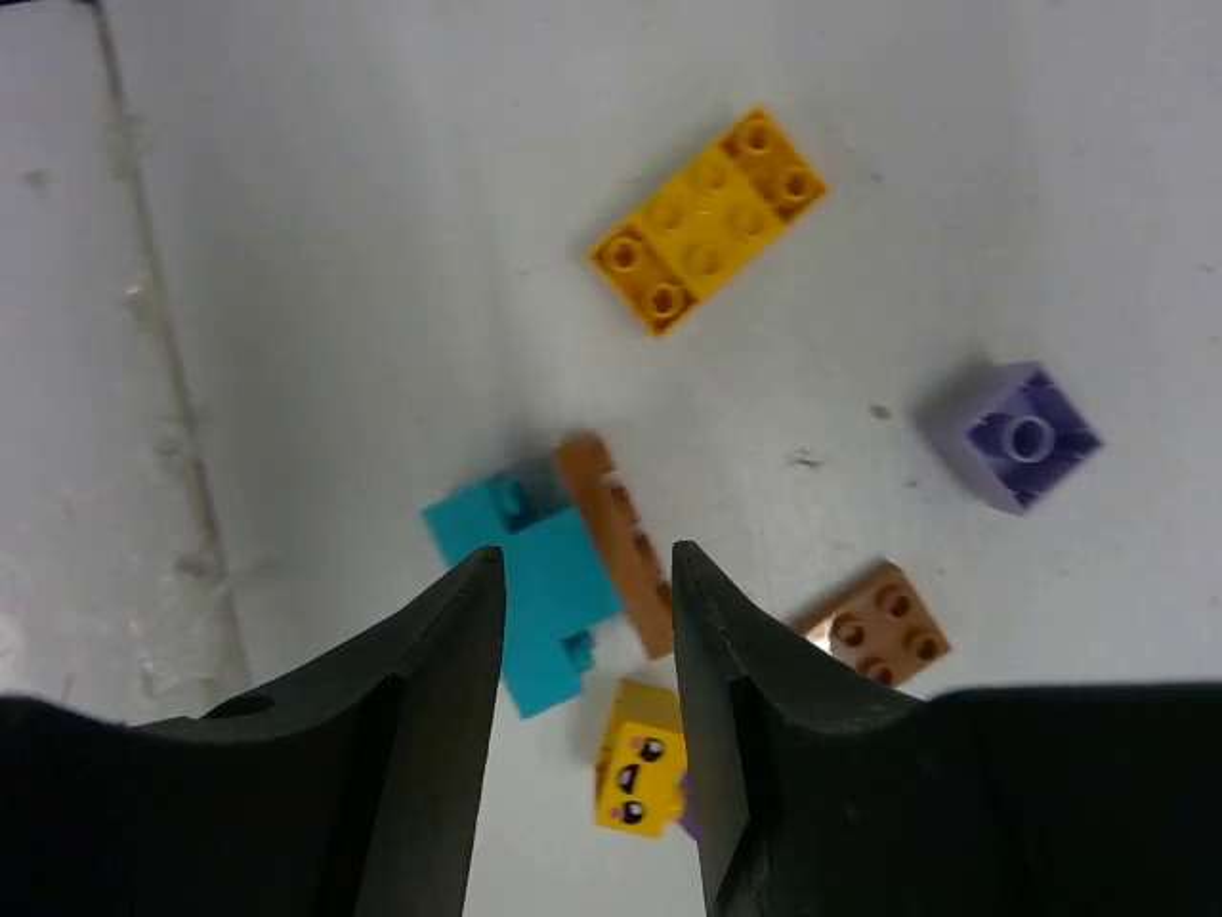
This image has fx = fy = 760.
Operator: how far is the yellow brick seen at <707, 218> from the purple cube seen at <1022, 436> in real life
[inches] Roughly is fine.
Robot: 4
Operator: Between the brown plate seen at <621, 545> and the teal brick seen at <537, 583>, what's the distance? [inches] Roughly is fine.
Robot: 1
